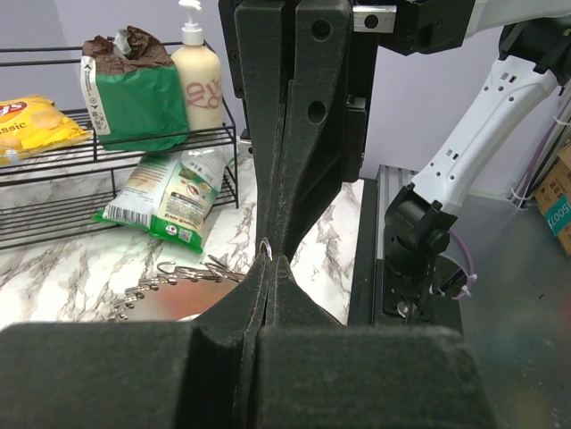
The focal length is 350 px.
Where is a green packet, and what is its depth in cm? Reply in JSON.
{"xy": [167, 197], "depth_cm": 54.7}
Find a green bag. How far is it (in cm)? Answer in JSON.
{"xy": [131, 91], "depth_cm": 46.8}
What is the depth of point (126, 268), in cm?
53.6
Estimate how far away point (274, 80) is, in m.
0.15
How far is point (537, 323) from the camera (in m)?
0.51
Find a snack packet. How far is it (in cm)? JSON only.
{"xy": [34, 127], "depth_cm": 48.5}
